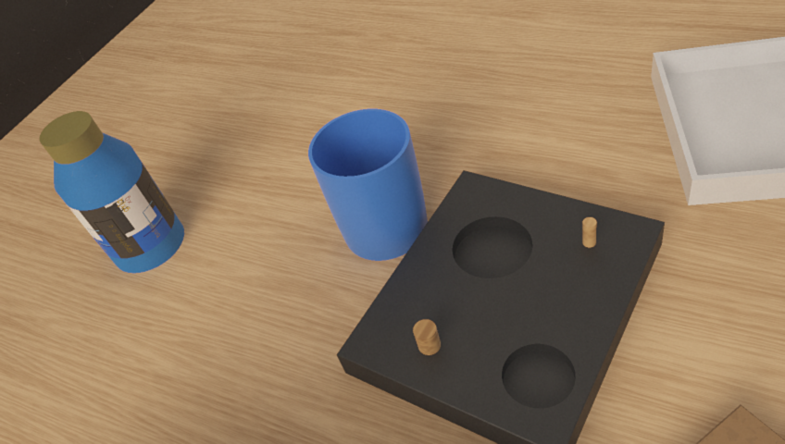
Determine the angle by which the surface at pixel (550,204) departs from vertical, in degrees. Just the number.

90

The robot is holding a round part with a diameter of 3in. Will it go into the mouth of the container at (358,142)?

no

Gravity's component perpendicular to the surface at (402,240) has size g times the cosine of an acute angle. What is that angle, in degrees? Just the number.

87

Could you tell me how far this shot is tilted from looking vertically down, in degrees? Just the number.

44

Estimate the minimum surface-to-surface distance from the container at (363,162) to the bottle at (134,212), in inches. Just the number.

4

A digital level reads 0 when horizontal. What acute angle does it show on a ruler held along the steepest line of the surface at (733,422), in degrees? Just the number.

0

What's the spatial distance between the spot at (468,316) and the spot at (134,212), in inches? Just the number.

8

